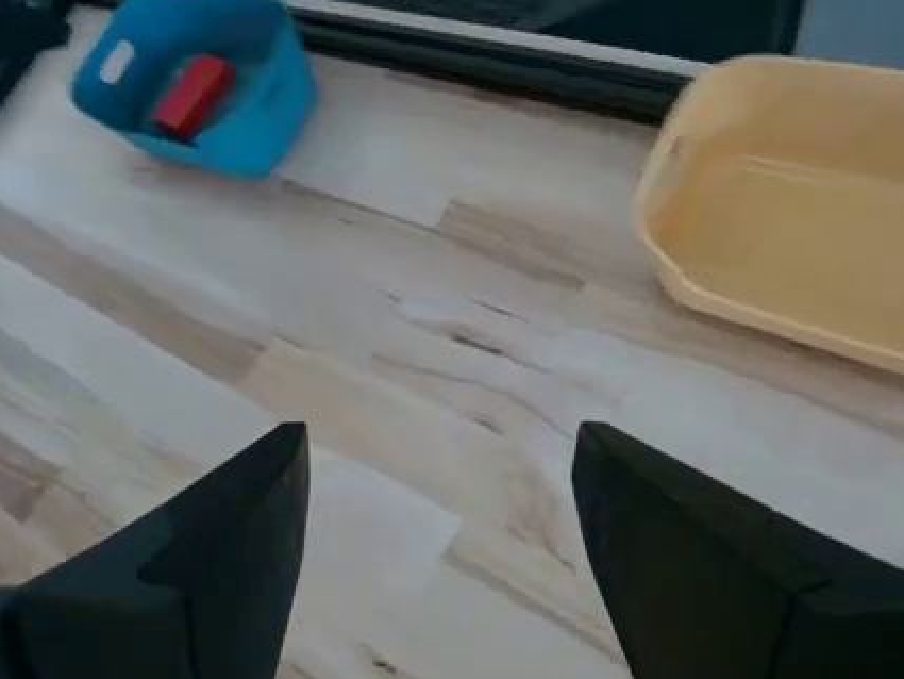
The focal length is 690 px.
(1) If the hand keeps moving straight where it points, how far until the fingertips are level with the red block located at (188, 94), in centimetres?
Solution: 41.8 cm.
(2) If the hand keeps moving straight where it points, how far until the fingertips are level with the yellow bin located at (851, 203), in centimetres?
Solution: 21.1 cm.
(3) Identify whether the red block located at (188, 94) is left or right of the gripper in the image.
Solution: Left.
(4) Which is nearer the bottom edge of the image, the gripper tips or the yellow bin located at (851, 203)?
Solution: The gripper tips.
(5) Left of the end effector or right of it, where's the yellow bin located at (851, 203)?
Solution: Right.
